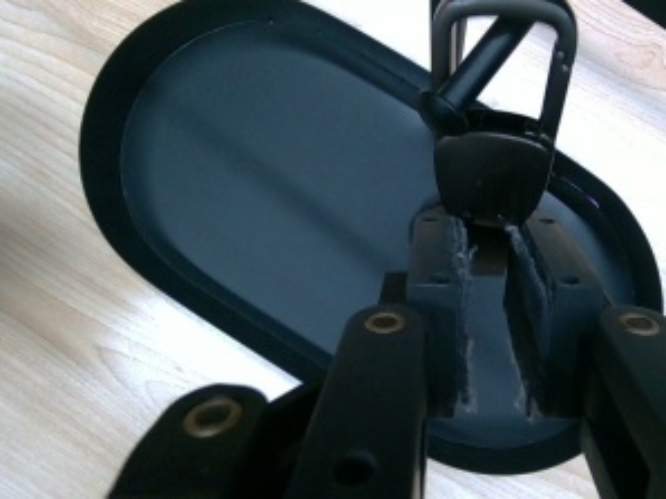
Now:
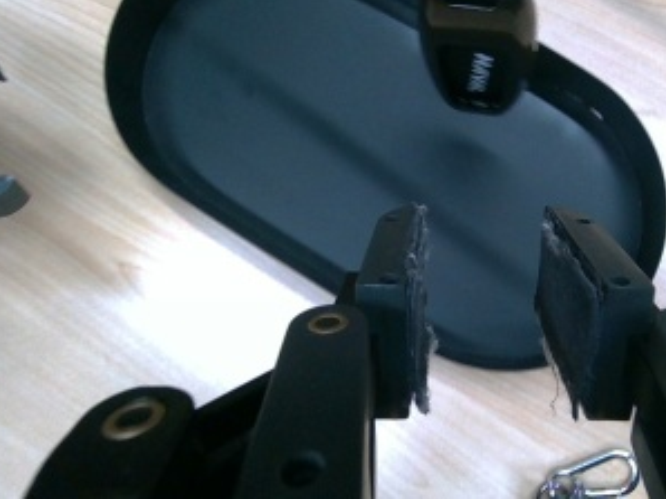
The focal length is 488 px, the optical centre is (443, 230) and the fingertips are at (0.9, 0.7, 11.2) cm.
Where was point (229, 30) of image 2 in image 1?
[213, 99]
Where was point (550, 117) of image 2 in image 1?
[549, 206]
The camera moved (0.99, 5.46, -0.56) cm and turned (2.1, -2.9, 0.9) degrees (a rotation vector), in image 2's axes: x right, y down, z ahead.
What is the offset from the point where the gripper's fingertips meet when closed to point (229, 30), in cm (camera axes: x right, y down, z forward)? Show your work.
In image 1: (213, 99)
Lens distortion: small
With the camera's turn undone = (213, 99) rotated by (-2.1, 2.9, -0.9) degrees = (243, 124)
Disparity in y = 124 - 30 = 94 px
Pixels from centre = 124 - 230 = -106 px
Depth = (focal length * move down - pixels from centre * move ahead) / disparity = (488 * 5.46 - (-106) * (-0.56)) / 94 = (2664.48 - 59.36) / 94 = 2605.12 / 94 = 27.7 cm
Right of the camera ≈ -12.3 cm
Down from the camera ≈ -11.5 cm
Offset = (right, down, depth) - fingertips = (-12.3, -11.5, 27.7) - (0.9, 0.7, 11.2) = (-13.2, -12.2, 16.5) cm
Is that point where the fingertips would close? no
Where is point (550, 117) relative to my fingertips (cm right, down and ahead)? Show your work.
In image 1: (549, 206)
Lens distortion: small
With the camera's turn undone = (549, 206) rotated by (-2.1, 2.9, -0.9) degrees = (575, 222)
Disparity in y = 222 - 117 = 105 px
Pixels from centre = 222 - 230 = -8 px
Depth = (focal length * move down - pixels from centre * move ahead) / disparity = (488 * 5.46 - (-8) * (-0.56)) / 105 = (2664.48 - 4.48) / 105 = 2660 / 105 = 25.3 cm
Right of the camera = (x - centre x) * depth / focal length = (550 - 443) * 25.3 / 488 = 5.5 cm
Down from the camera = (y - centre y) * depth / focal length = (117 - 230) * 25.3 / 488 = -5.9 cm
Offset = (right, down, depth) - fingertips = (5.5, -5.9, 25.3) - (0.9, 0.7, 11.2) = (4.6, -6.6, 14.1) cm
Is that point where the fingertips would close? no
